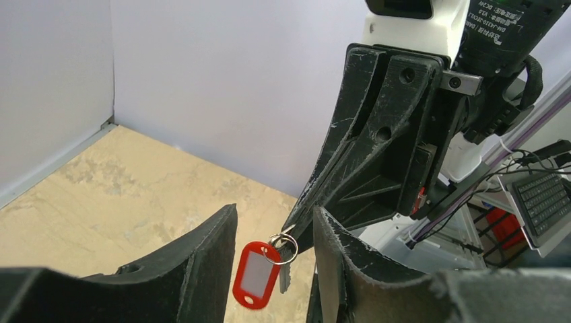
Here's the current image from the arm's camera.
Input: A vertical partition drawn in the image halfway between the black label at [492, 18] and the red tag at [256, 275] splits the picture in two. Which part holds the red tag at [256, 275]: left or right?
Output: left
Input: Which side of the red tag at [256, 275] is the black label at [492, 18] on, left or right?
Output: right
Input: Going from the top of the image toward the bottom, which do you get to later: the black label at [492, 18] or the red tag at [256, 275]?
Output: the red tag
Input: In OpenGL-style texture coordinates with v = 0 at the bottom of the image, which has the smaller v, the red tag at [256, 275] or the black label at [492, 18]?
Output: the red tag
